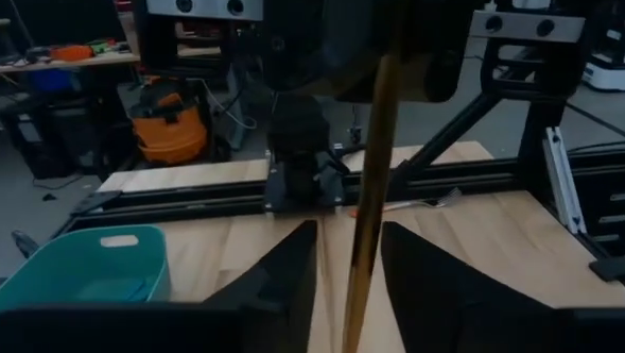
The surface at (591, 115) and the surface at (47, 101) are 405.7 cm apart.
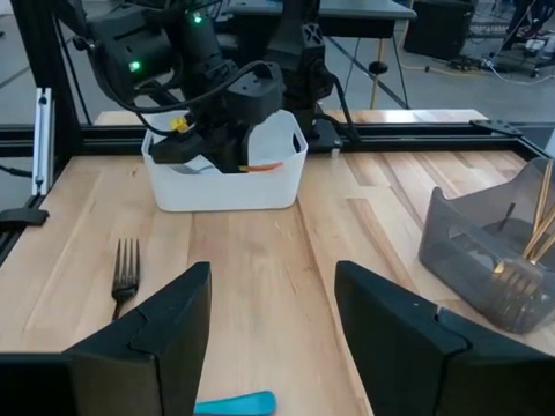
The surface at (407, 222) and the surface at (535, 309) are 17.0 cm apart.
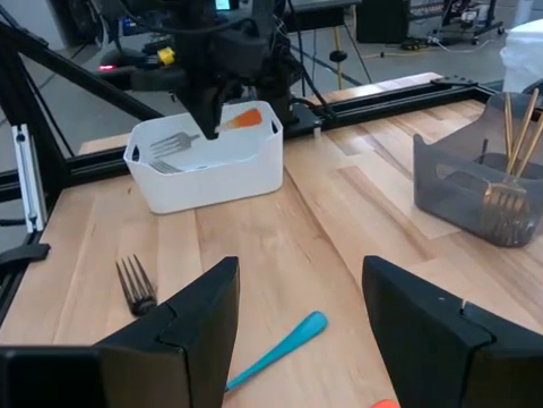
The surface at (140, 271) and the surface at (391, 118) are 48.2 cm apart.
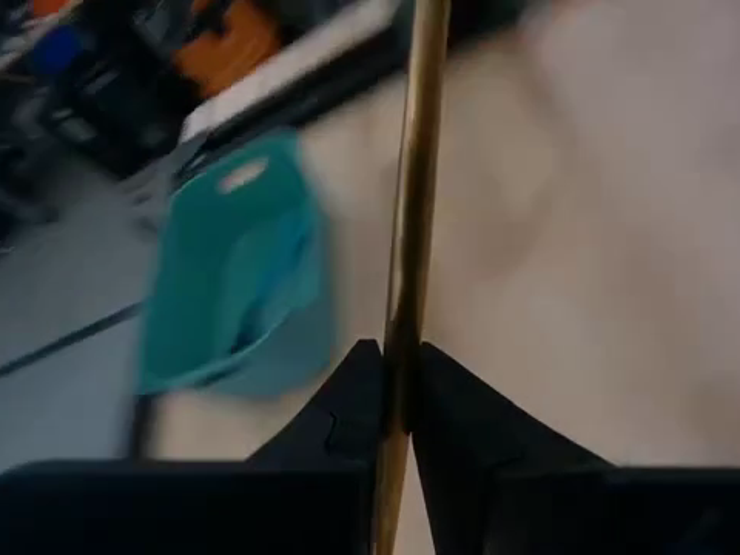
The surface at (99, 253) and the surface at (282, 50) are 141.0 cm apart.
